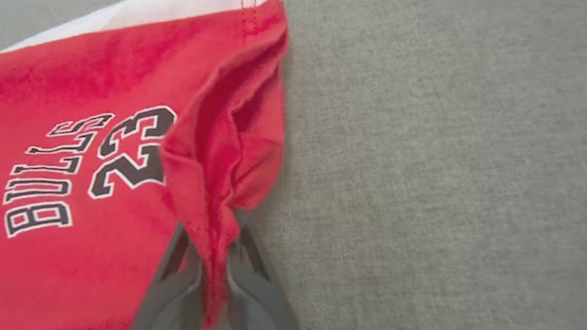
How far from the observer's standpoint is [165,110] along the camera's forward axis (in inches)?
5.73

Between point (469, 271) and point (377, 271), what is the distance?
2.5 cm

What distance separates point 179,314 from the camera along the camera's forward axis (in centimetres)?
7.0

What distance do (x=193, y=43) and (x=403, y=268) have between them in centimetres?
11.9

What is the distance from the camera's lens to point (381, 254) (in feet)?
0.400

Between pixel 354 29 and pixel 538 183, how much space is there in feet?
0.326

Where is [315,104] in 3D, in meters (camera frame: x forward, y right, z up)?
(0.163, 0.008, 0.024)

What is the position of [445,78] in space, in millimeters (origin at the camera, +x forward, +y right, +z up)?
(162, 56, 32)

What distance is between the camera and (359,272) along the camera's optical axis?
0.119 meters

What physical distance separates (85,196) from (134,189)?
0.79 inches

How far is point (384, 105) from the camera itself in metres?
0.157

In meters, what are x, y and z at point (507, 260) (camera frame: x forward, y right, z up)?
(0.118, 0.060, -0.027)

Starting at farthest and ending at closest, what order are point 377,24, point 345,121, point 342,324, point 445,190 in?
point 377,24 → point 345,121 → point 445,190 → point 342,324

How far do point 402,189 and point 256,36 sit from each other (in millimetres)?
83

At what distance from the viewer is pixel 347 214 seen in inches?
5.16

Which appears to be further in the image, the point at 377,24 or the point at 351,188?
the point at 377,24

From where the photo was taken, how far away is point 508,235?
122 mm

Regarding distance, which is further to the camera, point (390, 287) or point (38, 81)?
point (38, 81)

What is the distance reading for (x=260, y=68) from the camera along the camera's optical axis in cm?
15.3

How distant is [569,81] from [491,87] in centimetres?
2.6

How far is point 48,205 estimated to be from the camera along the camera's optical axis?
5.01 inches

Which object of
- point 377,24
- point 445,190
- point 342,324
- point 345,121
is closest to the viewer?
point 342,324

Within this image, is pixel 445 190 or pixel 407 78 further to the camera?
pixel 407 78
